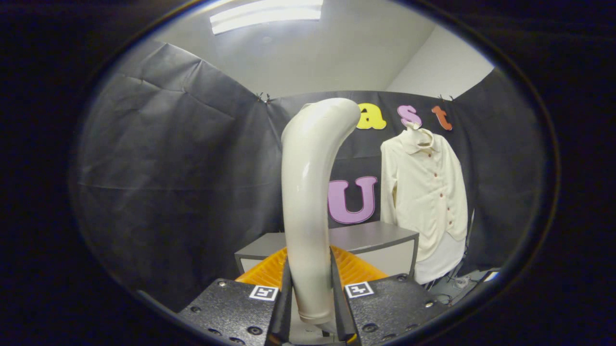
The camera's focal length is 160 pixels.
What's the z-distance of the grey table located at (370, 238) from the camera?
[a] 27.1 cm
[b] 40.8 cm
b
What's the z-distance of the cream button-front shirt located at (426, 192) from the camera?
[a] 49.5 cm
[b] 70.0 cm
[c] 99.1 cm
a
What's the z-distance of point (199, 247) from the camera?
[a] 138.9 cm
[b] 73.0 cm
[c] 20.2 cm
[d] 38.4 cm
d
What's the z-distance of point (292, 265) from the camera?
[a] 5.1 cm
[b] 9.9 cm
b
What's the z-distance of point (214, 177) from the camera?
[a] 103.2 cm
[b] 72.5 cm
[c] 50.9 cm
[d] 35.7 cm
c
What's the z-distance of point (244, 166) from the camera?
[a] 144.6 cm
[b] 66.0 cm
b
